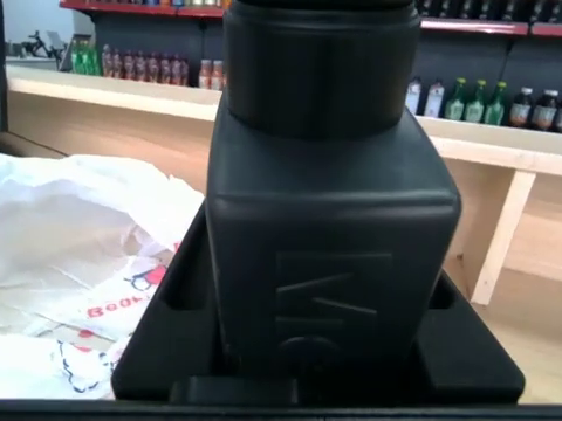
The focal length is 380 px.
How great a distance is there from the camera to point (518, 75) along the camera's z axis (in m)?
1.710

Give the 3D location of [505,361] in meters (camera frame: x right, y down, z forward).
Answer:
(0.041, 0.028, 0.071)

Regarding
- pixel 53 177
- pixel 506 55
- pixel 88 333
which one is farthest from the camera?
pixel 506 55

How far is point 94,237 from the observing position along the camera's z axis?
1.571 feet

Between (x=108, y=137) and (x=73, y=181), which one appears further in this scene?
(x=108, y=137)

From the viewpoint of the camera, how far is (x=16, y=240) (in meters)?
0.418

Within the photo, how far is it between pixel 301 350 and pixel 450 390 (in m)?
0.026

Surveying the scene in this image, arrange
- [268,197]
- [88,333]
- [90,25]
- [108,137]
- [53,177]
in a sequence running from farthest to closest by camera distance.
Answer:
[90,25] > [108,137] > [53,177] > [88,333] > [268,197]

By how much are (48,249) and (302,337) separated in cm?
47.0

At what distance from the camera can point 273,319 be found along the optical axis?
0.216ft

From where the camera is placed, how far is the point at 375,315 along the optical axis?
6.6cm

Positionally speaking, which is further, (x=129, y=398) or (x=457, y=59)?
(x=457, y=59)

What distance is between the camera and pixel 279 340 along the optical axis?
0.226 ft

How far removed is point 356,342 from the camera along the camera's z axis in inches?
2.74

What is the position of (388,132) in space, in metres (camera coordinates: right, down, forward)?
(0.018, -0.013, 0.066)

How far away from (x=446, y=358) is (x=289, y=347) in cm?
2.9

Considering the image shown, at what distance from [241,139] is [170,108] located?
47.1cm

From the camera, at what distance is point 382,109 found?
0.206 ft

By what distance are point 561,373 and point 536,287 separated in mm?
150

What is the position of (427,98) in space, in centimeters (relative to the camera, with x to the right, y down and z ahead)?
(66.6, -50.9, 176.0)

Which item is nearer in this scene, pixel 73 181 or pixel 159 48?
pixel 73 181

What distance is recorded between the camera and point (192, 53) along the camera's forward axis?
2098 mm

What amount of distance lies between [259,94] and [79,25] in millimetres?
2605
